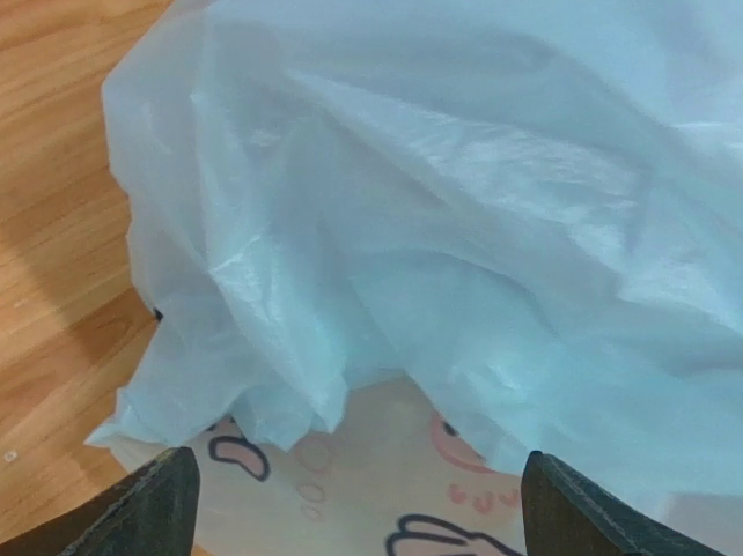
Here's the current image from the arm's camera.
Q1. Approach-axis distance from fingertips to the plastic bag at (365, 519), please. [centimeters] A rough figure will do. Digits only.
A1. 4

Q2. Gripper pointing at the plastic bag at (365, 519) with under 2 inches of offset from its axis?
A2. no

